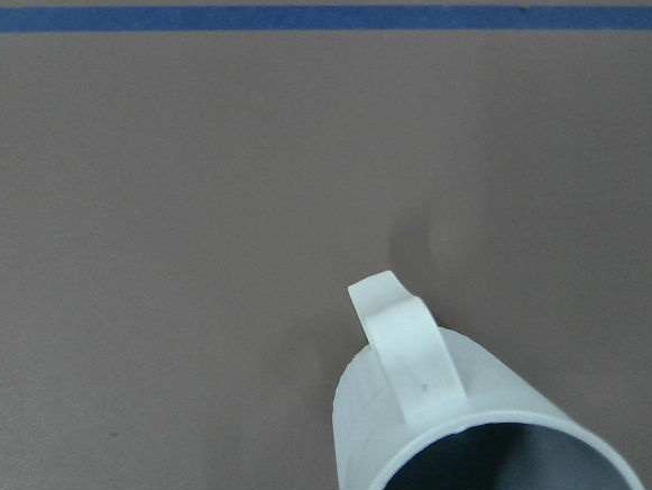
**Distance of the surface at 379,338 from the lens? Round it. Reply in plain English.**
It's 0.16 meters away.

**how far away is the surface at 231,111 from the camera in this shot
Round it. Reply in plain English.**
Maybe 0.22 meters.

**I'd like to know the distance between the surface at 440,300 and the surface at 269,446. Round it. Reply in plain English.**
Just about 0.10 meters.

**Please verify whether the lens is less than 0.3 meters from the surface at 332,157. Reply YES or NO.**
YES.

